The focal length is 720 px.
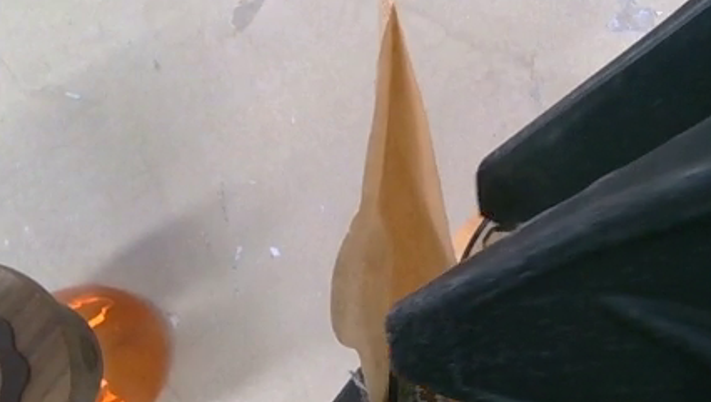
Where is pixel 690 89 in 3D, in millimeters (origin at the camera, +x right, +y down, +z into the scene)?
(48, -16, 98)

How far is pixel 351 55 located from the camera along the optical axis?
0.458 meters

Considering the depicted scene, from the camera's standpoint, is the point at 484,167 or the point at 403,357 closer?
the point at 403,357

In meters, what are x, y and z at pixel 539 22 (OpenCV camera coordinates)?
(0.119, -0.114, 0.455)

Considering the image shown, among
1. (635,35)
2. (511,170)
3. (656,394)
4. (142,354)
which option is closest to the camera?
(656,394)

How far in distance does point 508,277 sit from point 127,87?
1.379 feet

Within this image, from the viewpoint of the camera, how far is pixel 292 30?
0.462 metres

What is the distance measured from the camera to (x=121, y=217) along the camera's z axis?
0.448m

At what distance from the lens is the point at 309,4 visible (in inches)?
18.30

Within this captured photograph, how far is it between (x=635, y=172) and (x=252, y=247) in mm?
382

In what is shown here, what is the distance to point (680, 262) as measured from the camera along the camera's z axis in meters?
0.067

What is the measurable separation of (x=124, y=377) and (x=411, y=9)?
27.8 centimetres

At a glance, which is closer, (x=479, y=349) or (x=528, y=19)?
(x=479, y=349)

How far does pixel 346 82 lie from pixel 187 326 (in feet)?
0.577

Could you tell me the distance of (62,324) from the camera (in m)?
0.300

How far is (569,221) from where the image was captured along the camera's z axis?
0.073 meters

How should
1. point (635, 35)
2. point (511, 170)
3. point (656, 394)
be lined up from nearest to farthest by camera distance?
point (656, 394) < point (511, 170) < point (635, 35)

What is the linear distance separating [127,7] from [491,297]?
1.440 ft

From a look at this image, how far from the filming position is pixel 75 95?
46.3cm

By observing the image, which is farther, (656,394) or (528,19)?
(528,19)

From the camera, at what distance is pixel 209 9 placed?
0.468 metres

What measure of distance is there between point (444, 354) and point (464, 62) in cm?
38.3

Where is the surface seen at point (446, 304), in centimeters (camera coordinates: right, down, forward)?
(1.1, 1.3, 8.6)
